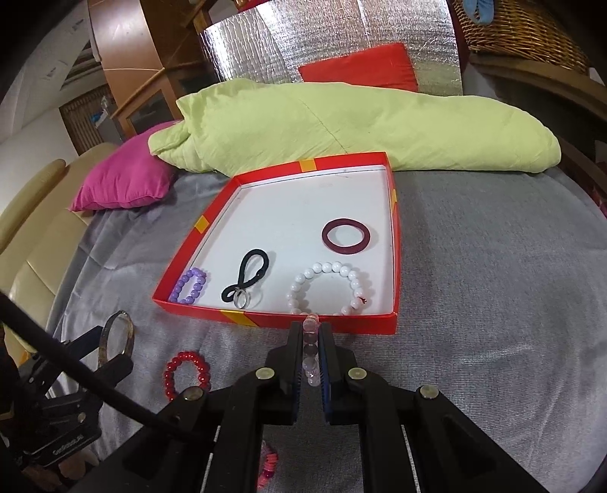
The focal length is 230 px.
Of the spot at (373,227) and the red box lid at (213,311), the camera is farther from the spot at (373,227).
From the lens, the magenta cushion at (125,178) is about 17.7 inches away.
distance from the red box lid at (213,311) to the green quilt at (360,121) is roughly 13.3 inches
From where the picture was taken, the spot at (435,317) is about 6.3 inches away.
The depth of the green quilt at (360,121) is 12.2 inches.
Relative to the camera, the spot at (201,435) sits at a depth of 2.1 inches.
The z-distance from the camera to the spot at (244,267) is 9.7 inches.
